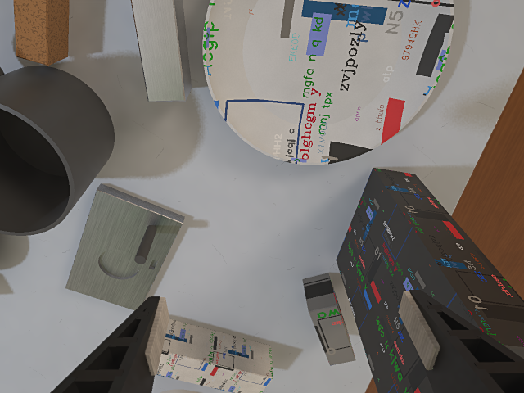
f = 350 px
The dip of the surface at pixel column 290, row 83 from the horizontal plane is 0 degrees.
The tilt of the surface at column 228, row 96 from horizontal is 30 degrees.
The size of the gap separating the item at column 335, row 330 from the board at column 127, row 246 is 13.4 cm.
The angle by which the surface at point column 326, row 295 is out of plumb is 0 degrees.
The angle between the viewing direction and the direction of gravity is 32 degrees.
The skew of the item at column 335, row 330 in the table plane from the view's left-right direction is 71 degrees.
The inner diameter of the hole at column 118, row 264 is 3.9 cm.
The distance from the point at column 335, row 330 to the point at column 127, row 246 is 21.0 cm.
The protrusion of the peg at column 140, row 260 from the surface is 4.1 cm.
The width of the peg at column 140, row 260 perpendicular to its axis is 0.9 cm.
